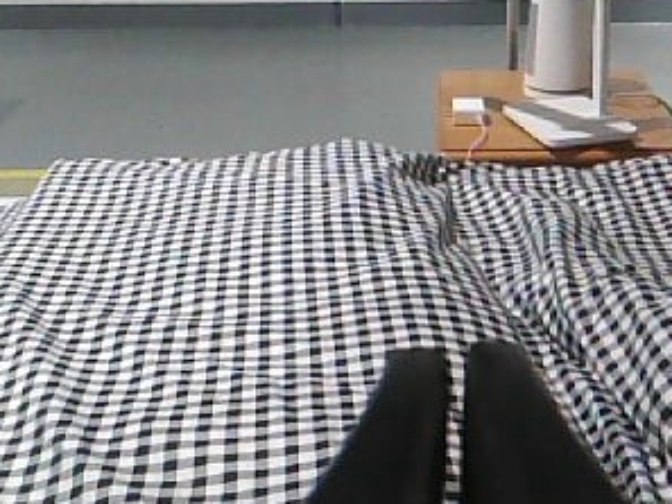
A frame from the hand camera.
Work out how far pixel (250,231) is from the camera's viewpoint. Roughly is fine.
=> 1.2 m.
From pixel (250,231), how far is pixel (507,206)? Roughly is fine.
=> Just about 0.3 m.
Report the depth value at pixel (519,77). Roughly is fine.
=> About 2.1 m.
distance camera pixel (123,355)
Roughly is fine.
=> It's 1.0 m away.
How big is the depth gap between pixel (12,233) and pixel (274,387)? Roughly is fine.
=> Roughly 0.4 m farther from the camera.
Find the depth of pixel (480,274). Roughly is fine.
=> I'd say 1.2 m.
